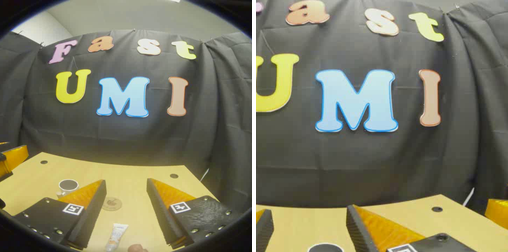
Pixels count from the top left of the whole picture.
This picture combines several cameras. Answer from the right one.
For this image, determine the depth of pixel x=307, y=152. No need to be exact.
about 53 cm
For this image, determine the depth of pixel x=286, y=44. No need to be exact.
about 52 cm
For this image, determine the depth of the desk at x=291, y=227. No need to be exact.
about 36 cm
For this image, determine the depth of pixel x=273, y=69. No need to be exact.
about 50 cm
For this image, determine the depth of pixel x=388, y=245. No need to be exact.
about 8 cm
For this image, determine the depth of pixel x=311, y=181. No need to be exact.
about 54 cm
